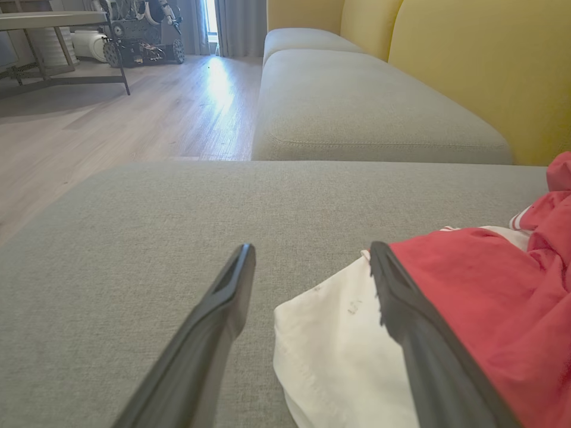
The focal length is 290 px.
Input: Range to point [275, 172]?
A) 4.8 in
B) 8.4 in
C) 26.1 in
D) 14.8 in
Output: D
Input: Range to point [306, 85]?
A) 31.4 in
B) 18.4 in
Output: A
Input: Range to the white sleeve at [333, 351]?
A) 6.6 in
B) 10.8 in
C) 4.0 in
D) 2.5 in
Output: A
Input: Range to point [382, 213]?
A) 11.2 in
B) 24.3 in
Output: A
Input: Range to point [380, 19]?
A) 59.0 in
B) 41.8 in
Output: A
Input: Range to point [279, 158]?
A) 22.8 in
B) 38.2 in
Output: A
